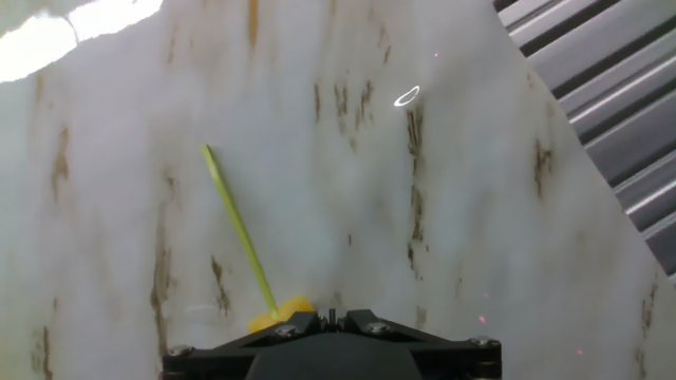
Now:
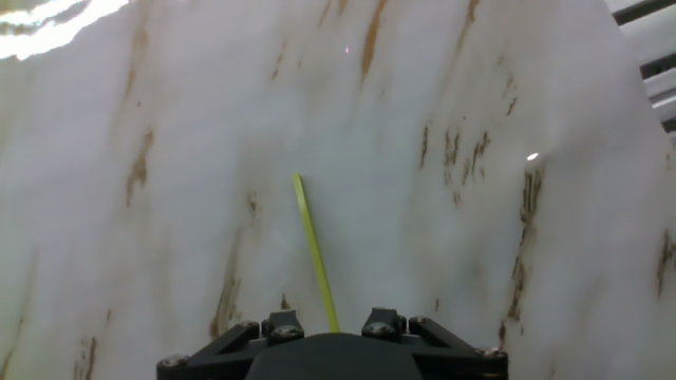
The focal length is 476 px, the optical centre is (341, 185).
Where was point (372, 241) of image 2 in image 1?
[284, 194]
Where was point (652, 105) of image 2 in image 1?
[508, 33]
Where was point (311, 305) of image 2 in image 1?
[238, 261]
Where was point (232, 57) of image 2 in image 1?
[128, 49]
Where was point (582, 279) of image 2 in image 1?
[471, 195]
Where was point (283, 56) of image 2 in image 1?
[175, 41]
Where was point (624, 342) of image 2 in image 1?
[517, 244]
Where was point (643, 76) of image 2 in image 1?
[497, 9]
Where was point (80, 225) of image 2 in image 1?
[14, 225]
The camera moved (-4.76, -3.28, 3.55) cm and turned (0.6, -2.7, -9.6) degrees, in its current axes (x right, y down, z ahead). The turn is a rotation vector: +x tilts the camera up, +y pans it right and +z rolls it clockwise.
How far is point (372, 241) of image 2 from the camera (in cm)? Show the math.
In image 1: (284, 194)
Lens distortion: small
Corrected for the turn = (284, 194) rotated by (-0.6, 2.7, 9.6) degrees = (305, 191)
Parallax in x = 305 − 372 = -67 px
Pixels from centre = 305 − 341 = -36 px
Depth = (focal length × move right − pixels from centre × move ahead) / parallax = (476 × (-4.76) − (-36) × 3.55) / (-67) = (-2265.76 − (-127.8)) / (-67) = -2137.96 / (-67) = 31.9 cm
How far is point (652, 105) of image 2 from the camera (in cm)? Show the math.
In image 1: (508, 33)
Lens distortion: small
Corrected for the turn = (508, 33) rotated by (-0.6, 2.7, 9.6) degrees = (556, 68)
Parallax in x = 556 − 652 = -96 px
Pixels from centre = 556 − 341 = 215 px
Depth = (focal length × move right − pixels from centre × move ahead) / parallax = (476 × (-4.76) − 215 × 3.55) / (-96) = (-2265.76 − 763.25) / (-96) = -3029.01 / (-96) = 31.6 cm
